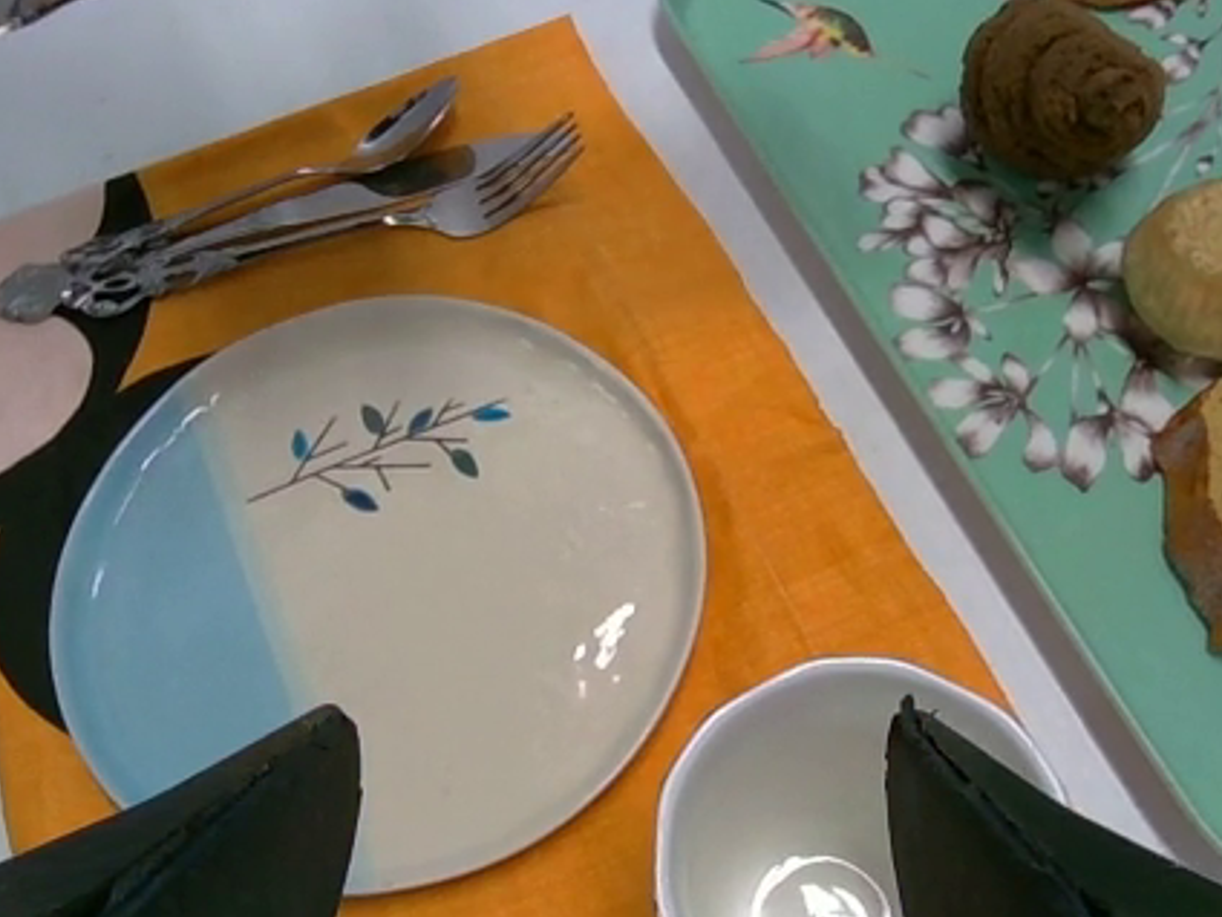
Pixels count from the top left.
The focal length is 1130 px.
> If a cover slid in from the right edge of the image, would the dark roll be hidden after or before the pink mug?
A. before B. after
A. before
> Counting the pink mug and the dark roll, how many lie further right in the image than the dark roll: none or one?
A. one B. none
B. none
